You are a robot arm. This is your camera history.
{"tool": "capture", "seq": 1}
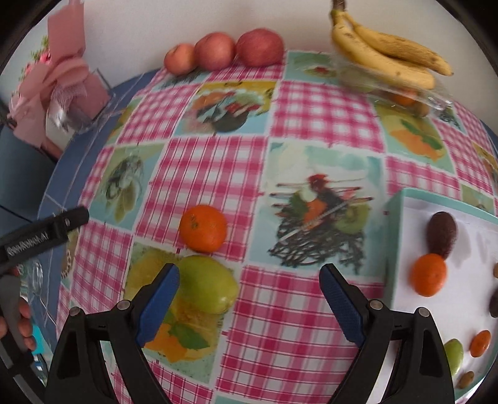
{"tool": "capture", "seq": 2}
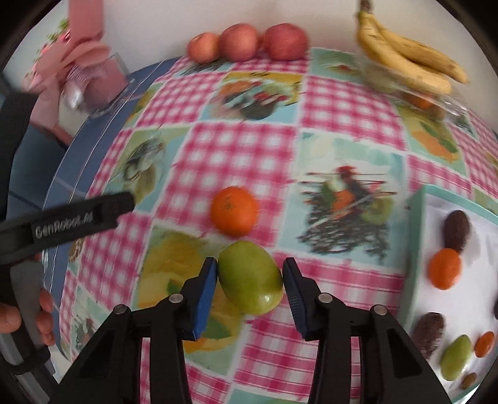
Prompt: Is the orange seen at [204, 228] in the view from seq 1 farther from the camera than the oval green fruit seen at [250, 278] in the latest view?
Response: yes

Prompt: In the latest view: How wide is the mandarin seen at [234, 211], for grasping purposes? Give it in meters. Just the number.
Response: 0.038

